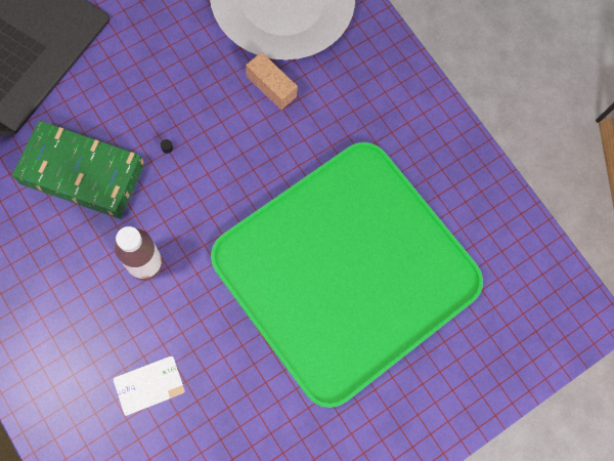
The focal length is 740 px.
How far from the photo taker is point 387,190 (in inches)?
43.91

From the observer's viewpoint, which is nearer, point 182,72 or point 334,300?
point 334,300

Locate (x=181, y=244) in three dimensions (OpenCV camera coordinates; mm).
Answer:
(-183, 20, 1077)

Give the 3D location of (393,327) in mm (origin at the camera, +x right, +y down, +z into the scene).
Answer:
(125, 139, 1059)

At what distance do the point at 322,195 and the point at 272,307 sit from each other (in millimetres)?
187

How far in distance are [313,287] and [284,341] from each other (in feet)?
0.29

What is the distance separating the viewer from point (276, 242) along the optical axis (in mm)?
1083

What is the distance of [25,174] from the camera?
105.1 centimetres

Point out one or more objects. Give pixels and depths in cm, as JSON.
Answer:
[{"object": "tray", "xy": [346, 273], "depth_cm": 107.7}, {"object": "bottle", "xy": [138, 253], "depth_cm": 95.1}, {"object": "box", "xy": [79, 169], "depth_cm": 105.8}]

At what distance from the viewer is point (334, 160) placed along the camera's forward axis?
1.11 metres

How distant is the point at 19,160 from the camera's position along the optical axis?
105.6 cm

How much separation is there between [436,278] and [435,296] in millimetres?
28

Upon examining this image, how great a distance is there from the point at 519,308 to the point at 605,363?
106.2 centimetres

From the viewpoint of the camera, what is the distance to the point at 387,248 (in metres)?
1.09

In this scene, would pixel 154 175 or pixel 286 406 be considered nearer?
pixel 286 406

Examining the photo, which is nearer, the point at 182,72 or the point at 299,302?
the point at 299,302

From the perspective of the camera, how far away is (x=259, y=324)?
3.441ft

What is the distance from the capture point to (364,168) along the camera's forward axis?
1.12 m
